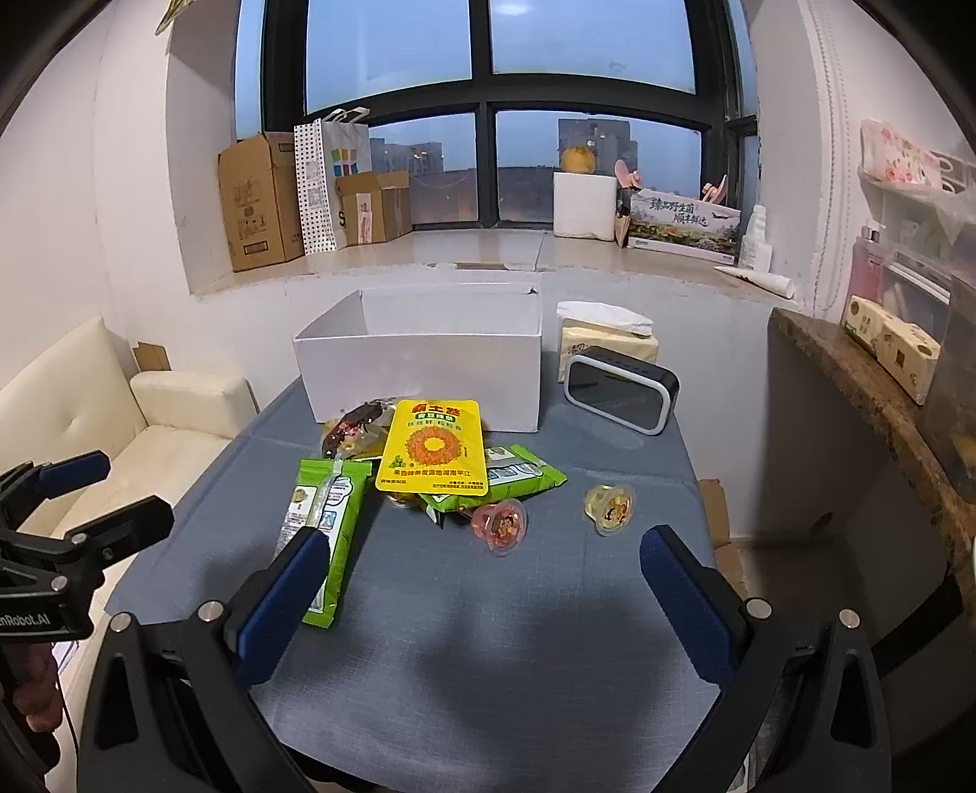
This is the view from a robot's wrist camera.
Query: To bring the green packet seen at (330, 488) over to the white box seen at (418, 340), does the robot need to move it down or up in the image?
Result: Up.
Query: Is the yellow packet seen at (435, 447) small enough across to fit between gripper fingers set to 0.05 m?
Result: Nope.
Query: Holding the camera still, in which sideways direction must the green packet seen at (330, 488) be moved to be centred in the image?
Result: Right.
